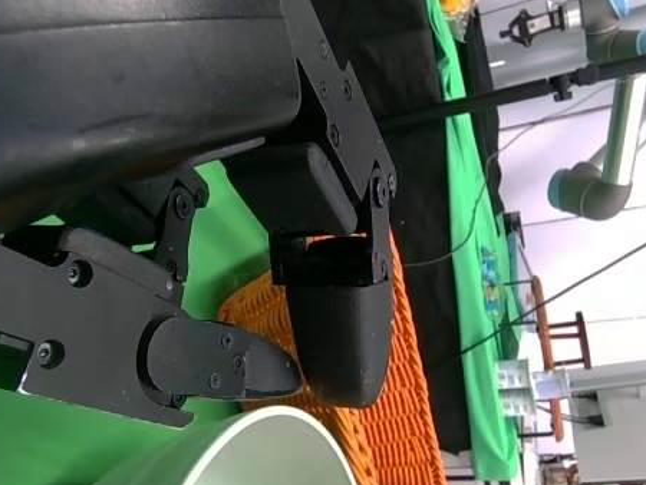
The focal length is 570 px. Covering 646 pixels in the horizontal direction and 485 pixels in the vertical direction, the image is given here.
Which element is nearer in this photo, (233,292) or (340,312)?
(340,312)

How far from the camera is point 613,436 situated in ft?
4.275

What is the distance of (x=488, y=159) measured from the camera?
3.854 ft

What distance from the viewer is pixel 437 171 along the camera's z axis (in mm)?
925

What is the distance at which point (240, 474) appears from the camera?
28.1cm

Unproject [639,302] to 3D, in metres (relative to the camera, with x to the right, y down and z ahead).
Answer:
(1.083, 0.204, 1.924)

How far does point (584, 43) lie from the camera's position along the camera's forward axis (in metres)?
1.487

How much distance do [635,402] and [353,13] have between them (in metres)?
1.166

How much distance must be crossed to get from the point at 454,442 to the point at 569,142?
3.768 ft

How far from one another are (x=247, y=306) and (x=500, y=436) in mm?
788

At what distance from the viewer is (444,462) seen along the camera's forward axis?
3.381 feet

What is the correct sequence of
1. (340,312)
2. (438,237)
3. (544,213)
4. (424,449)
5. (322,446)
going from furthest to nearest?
(544,213) > (438,237) > (424,449) > (322,446) > (340,312)

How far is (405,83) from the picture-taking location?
2.992 feet

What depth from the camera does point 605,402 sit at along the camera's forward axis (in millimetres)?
1432

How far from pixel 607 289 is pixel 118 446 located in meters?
2.003

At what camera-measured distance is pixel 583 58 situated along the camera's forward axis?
1.519 m

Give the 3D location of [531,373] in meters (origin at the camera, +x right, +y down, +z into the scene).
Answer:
(0.375, 0.236, 1.004)

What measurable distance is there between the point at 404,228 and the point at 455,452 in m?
0.429

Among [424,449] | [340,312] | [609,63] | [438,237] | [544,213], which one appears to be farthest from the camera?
[544,213]

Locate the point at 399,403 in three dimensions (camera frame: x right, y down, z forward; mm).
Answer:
(67, 142, 491)

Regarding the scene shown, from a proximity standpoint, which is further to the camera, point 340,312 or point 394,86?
point 394,86

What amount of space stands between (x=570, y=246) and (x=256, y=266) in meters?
1.785

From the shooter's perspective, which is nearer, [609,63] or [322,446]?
[322,446]
